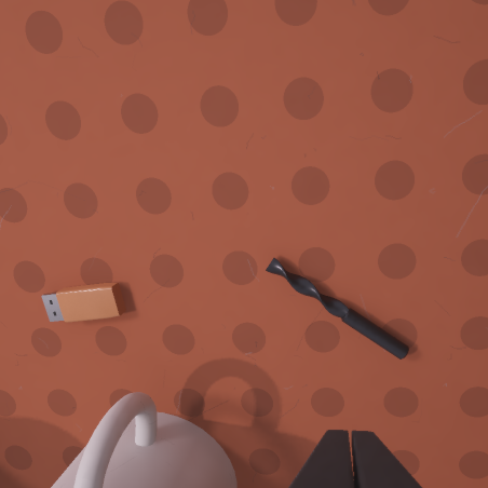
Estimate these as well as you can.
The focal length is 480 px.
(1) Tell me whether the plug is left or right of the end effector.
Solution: Left.
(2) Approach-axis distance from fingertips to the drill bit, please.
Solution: 7.8cm.
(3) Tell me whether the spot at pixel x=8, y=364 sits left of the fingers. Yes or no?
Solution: Yes.
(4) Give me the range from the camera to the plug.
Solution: 23.1cm.
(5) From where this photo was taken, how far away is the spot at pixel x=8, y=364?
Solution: 25.6cm.
